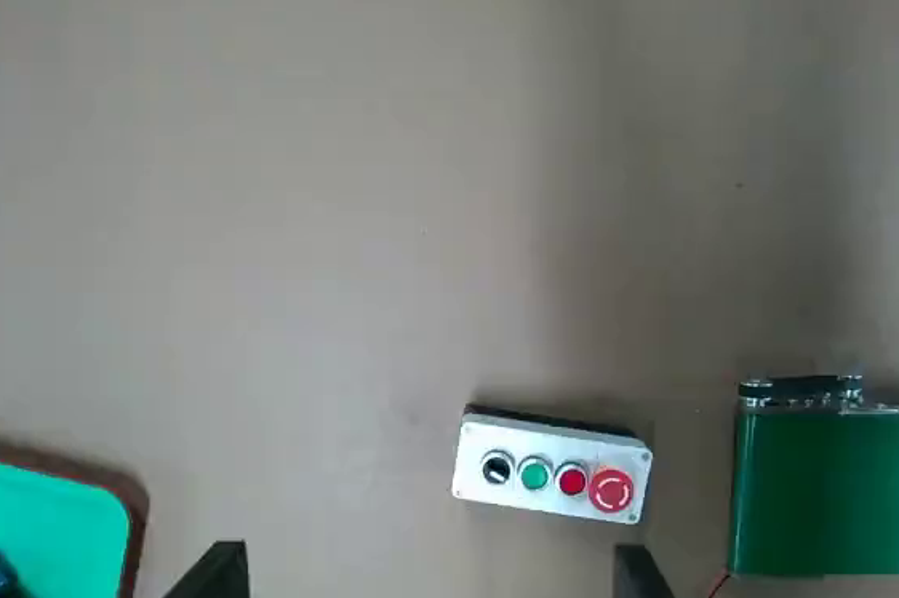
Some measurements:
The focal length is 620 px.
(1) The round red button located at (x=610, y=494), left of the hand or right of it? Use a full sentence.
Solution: Compared with the jaws, the round red button located at (x=610, y=494) is off to the right.
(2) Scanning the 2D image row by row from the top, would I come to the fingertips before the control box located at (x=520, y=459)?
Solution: No.
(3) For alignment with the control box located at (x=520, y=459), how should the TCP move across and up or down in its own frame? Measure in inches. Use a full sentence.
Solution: Aligning the claw with the control box located at (x=520, y=459) in the gripper's own frame takes 2 inches to the right and 4 inches down.
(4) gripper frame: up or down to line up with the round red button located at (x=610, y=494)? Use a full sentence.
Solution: In the gripper frame, pointing straight at the round red button located at (x=610, y=494) requires the gripper to move down.
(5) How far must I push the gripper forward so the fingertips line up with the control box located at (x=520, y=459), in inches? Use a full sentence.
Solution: The forward offset of the control box located at (x=520, y=459) from the gripper's fingertips along the tool axis is 15 inches.
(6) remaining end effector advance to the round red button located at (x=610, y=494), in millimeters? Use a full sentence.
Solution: The axial distance from the jaws to the round red button located at (x=610, y=494) is 363 millimeters.
